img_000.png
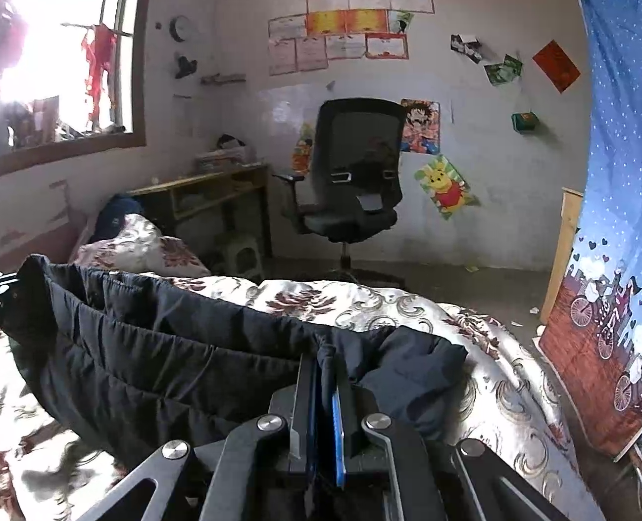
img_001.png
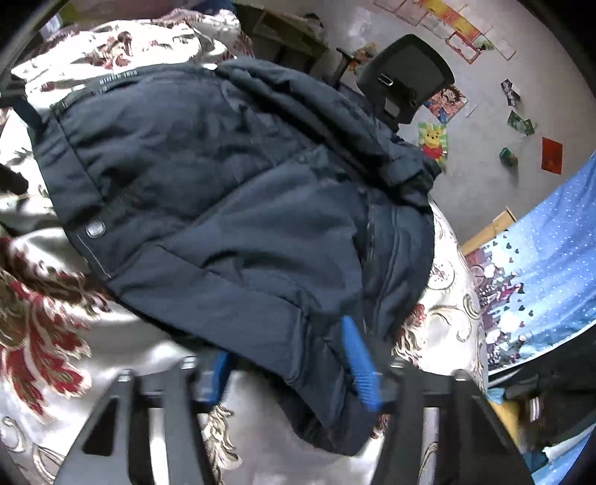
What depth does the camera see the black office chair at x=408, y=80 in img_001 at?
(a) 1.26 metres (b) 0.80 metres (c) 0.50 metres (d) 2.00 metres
(b) 0.80 metres

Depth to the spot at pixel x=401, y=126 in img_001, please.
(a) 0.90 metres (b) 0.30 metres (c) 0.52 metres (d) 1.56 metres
(d) 1.56 metres

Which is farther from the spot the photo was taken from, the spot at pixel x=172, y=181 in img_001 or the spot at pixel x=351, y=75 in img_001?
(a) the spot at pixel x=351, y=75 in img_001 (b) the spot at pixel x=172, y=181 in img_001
(a) the spot at pixel x=351, y=75 in img_001

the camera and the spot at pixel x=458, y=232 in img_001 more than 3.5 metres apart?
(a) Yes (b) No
(b) No

